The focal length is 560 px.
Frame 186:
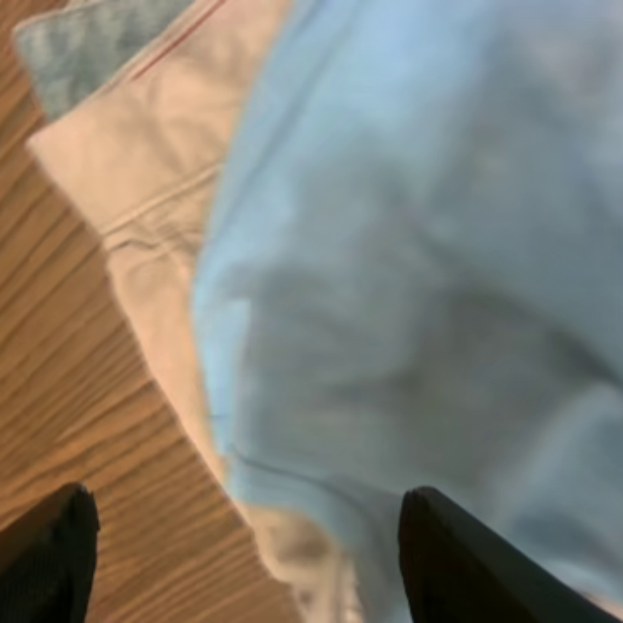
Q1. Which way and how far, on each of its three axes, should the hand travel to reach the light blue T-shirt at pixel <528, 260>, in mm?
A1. right by 83 mm / up by 16 mm / forward by 85 mm

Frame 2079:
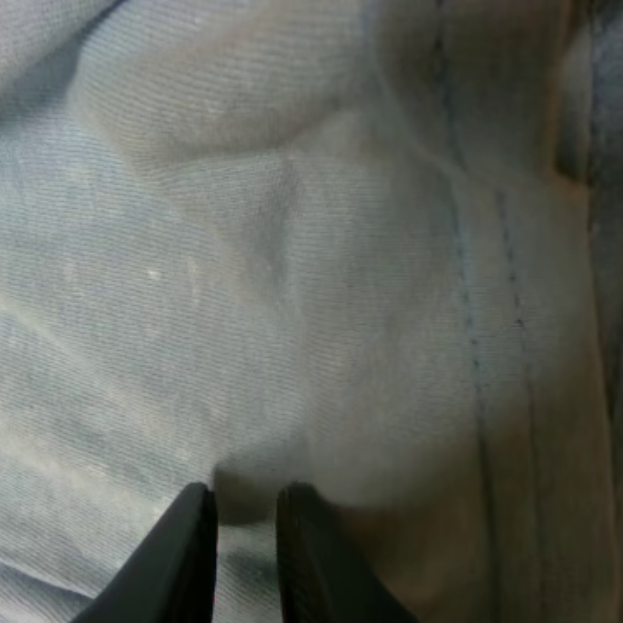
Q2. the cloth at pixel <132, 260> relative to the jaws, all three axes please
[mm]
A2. left by 20 mm / up by 38 mm / forward by 21 mm

